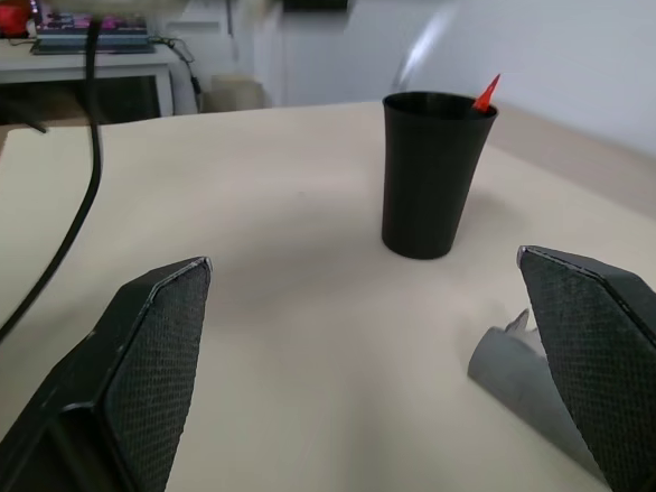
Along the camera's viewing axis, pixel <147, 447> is 66 millimetres out.
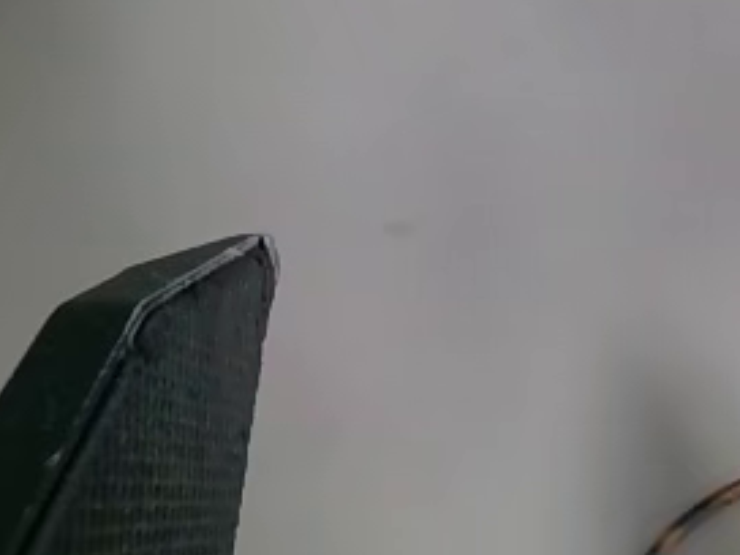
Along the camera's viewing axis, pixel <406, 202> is 220 millimetres out.
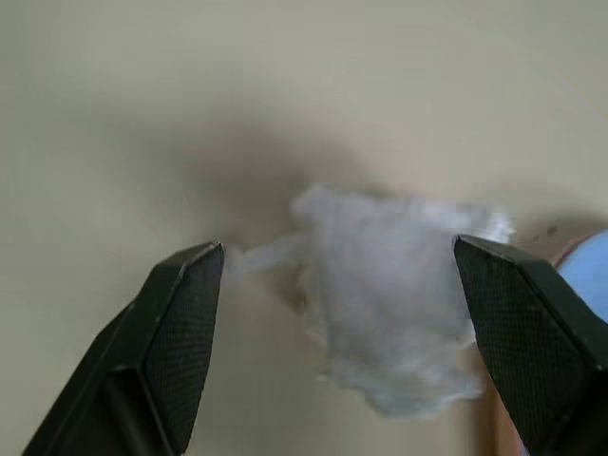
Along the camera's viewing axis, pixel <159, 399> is 61 millimetres out.
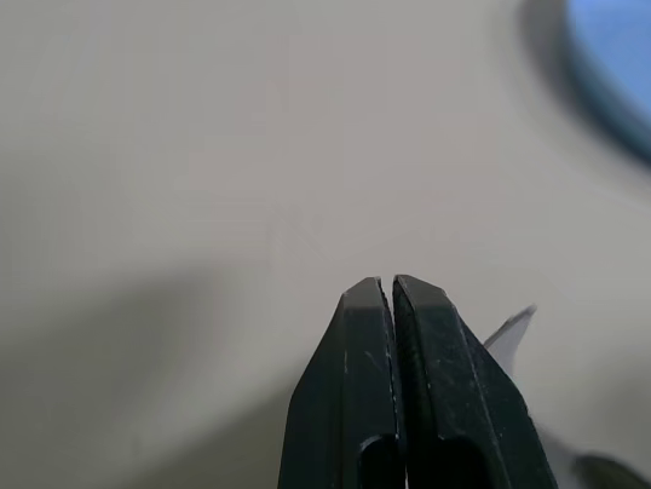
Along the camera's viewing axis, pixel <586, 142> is 261 millimetres out.
